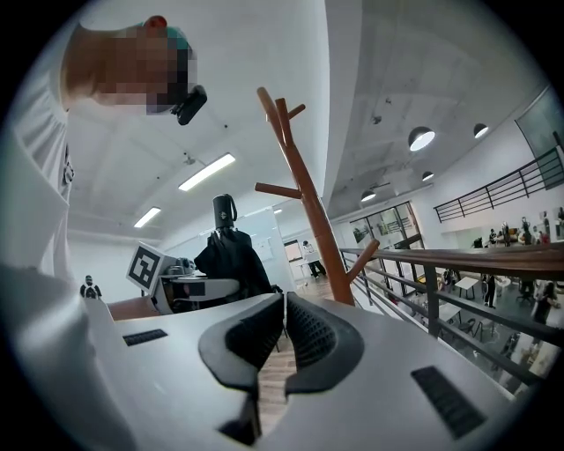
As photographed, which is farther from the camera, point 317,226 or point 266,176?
point 266,176

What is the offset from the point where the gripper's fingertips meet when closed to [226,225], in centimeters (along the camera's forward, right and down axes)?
(10.9, -9.3, -5.3)

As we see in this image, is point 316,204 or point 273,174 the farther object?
point 273,174

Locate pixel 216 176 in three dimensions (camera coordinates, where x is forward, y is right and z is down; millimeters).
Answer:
(3214, -1831, -1311)

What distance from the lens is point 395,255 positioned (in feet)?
2.591

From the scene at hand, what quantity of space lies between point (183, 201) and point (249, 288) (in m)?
4.758

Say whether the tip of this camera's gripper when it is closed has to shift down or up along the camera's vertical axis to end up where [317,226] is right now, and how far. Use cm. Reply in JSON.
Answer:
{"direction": "up", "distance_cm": 5.1}

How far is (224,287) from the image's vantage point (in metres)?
0.168

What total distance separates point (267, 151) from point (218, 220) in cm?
335.9

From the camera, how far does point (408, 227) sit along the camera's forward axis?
5005mm

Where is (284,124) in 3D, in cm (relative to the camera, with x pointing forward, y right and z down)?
(22.5, -0.2, -19.9)

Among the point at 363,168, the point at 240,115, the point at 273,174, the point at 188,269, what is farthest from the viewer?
the point at 363,168

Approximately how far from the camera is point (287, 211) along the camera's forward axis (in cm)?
467.6

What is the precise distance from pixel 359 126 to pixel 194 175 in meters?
3.632

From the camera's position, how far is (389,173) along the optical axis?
421.3 cm

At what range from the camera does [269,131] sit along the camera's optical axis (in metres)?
2.528

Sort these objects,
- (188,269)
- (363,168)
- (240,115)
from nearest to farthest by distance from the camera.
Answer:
(188,269), (240,115), (363,168)

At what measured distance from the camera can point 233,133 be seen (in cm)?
236.9

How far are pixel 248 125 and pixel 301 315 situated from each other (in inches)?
123.57

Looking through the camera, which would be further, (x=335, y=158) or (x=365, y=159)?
(x=365, y=159)

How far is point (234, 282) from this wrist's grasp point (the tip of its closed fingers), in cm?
10.1

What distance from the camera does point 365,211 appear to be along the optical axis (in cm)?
538.4

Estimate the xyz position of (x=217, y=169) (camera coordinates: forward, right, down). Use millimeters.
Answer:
(2196, -1247, -1034)

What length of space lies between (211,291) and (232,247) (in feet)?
0.231

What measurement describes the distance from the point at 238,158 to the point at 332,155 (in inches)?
95.46

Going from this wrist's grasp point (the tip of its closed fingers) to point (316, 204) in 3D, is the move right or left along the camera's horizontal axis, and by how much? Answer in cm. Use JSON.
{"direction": "right", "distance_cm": 6.5}

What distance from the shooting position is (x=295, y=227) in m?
4.686
